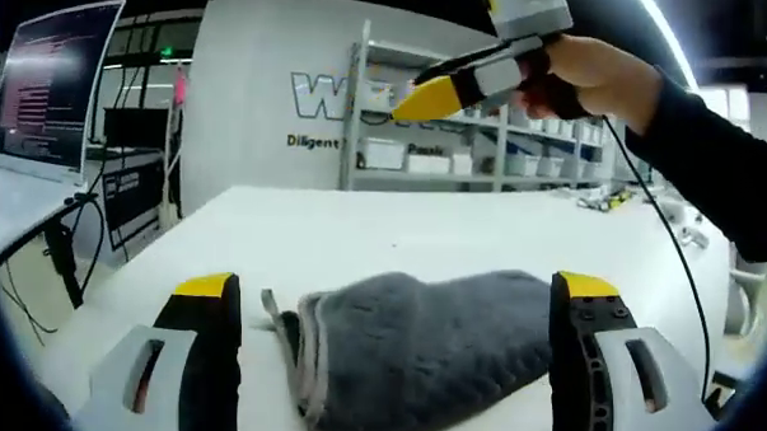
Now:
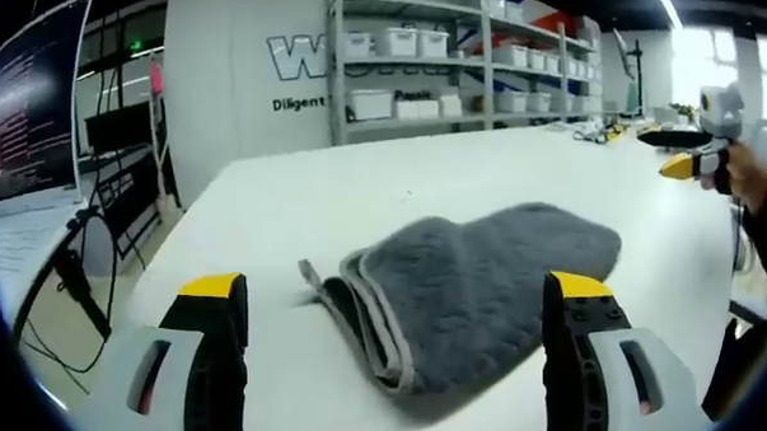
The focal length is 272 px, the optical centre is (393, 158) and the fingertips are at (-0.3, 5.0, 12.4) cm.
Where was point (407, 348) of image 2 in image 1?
[325, 386]
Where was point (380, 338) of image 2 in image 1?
[306, 372]
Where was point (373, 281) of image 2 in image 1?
[321, 323]
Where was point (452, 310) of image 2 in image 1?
[386, 363]
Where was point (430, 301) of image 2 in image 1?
[368, 351]
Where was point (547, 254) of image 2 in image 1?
[510, 321]
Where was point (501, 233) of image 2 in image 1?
[467, 296]
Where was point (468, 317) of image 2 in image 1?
[402, 372]
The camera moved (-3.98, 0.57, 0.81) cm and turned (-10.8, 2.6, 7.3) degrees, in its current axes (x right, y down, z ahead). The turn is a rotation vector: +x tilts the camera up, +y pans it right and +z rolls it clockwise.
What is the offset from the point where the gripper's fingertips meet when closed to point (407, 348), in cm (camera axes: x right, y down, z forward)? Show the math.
In image 1: (325, 386)
Lens distortion: too large to triangulate
Estimated depth ≈ 13.8 cm
Right of the camera ≈ 0.8 cm
Down from the camera ≈ 11.8 cm
Offset = (right, down, depth) − fingertips = (0.8, 11.8, 13.8) − (-0.3, 5.0, 12.4) = (1.1, 6.8, 1.4) cm
Would the fingertips close on that exact spot? no
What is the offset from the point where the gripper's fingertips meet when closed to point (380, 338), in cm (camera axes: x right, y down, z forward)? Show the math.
In image 1: (306, 372)
Lens distortion: too large to triangulate
Estimated depth ≈ 14.8 cm
Right of the camera ≈ -0.8 cm
Down from the camera ≈ 11.7 cm
Offset = (right, down, depth) − fingertips = (-0.8, 11.7, 14.8) − (-0.3, 5.0, 12.4) = (-0.5, 6.7, 2.4) cm
Would the fingertips close on that exact spot? no
